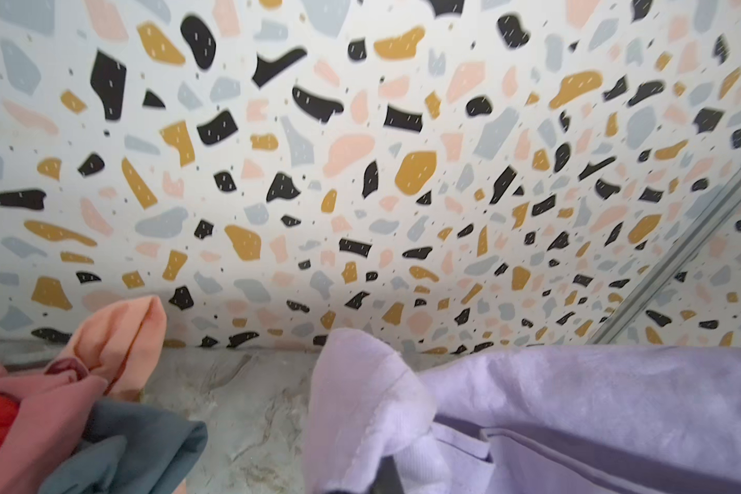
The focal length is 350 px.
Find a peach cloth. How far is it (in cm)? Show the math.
Location: (115, 341)
Endpoints: (90, 315), (156, 362)
Size in the image = sqrt((156 - 90)^2 + (362 - 315)^2) = 81 px
Real size: about 8.3 cm
Distance = focal length * real size / size in the image = 350 * 8.3 / 81 = 35.9 cm
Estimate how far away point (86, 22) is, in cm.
30.9
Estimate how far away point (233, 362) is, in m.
0.546
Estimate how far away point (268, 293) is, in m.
0.542
